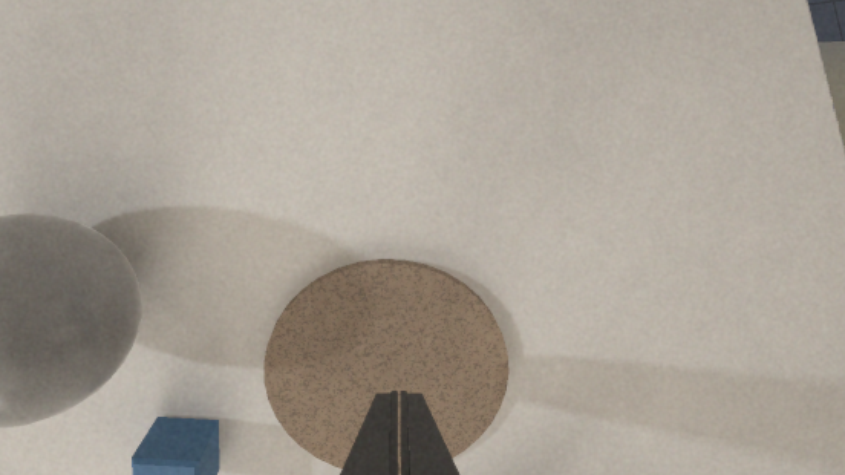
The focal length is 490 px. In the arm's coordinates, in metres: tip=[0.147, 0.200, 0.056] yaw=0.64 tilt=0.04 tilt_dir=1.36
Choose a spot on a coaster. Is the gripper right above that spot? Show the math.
Coaster: at (383, 350)
Where the gripper would land: (396, 366)
Offset right in the picture ≈ -0.005 m
Offset up in the picture ≈ 0.007 m
Picture right, in the arm's axes = (cos(yaw), sin(yaw)) = (cos(0.64), sin(0.64)) = (0.802, 0.597)
Picture up, in the arm's axes = (-sin(yaw), cos(yaw)) = (-0.597, 0.802)
Move = offset right × picture right + offset up × picture up = -0.005 × (0.802, 0.597) + 0.007 × (-0.597, 0.802) = (-0.008, 0.003) m
New position = tip + move = (0.147, 0.200) + (-0.008, 0.003) = (0.139, 0.203) m
Length of the move = √((-0.008)² + 0.003²) = 0.009 m
Lined up (within 0.02 m)? 0.009 < 0.02, so yes
